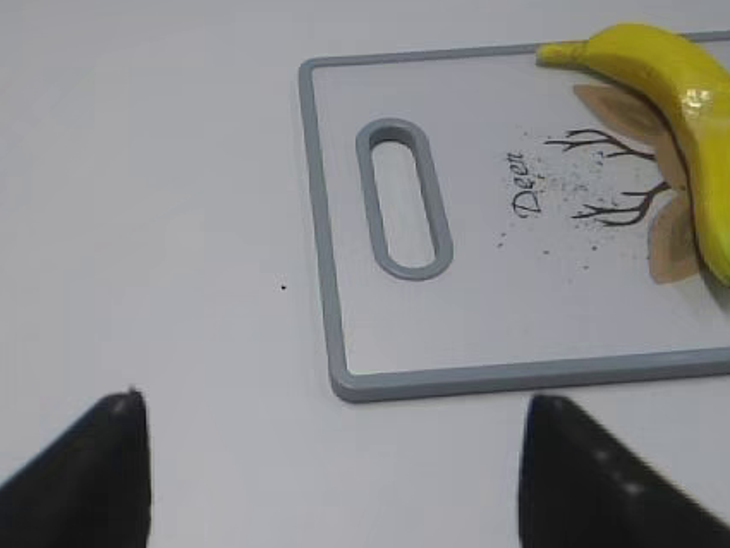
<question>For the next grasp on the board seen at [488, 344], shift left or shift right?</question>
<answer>Right</answer>
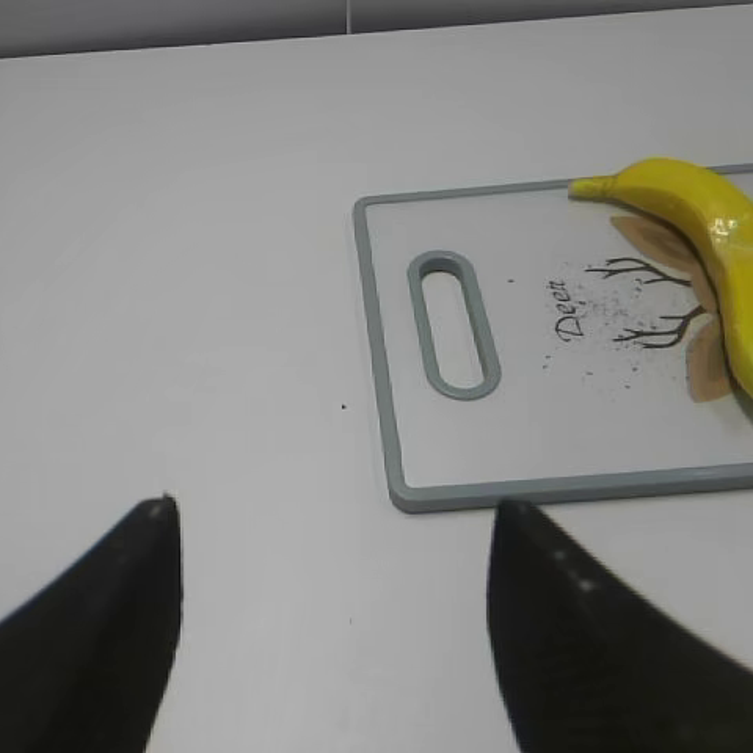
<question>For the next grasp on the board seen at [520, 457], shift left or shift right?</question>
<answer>Right</answer>
